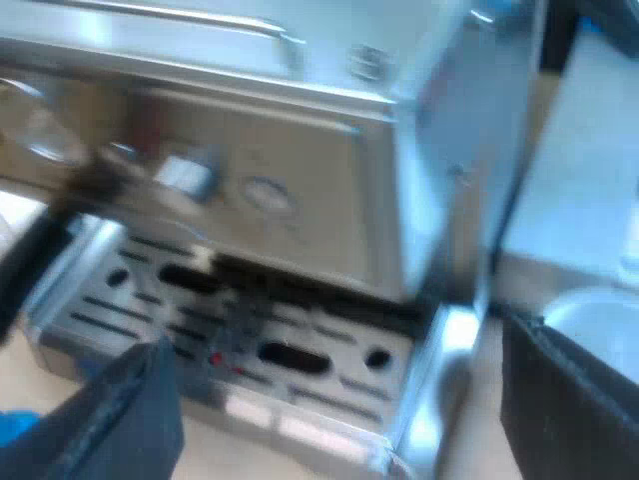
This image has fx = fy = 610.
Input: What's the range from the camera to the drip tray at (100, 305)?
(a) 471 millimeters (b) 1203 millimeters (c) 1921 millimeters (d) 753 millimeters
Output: a
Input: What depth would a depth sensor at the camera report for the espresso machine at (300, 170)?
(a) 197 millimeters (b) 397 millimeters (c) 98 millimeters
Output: a
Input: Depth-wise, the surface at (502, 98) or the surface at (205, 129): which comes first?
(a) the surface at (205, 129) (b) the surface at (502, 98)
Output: a
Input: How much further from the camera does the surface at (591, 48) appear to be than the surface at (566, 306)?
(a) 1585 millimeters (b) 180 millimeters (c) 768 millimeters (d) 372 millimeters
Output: b
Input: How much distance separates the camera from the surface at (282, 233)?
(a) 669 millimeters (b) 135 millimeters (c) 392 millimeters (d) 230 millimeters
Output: d
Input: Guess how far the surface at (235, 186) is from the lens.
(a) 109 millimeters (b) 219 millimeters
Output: b
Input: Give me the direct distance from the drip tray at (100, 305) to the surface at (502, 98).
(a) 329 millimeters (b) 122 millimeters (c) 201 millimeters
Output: a
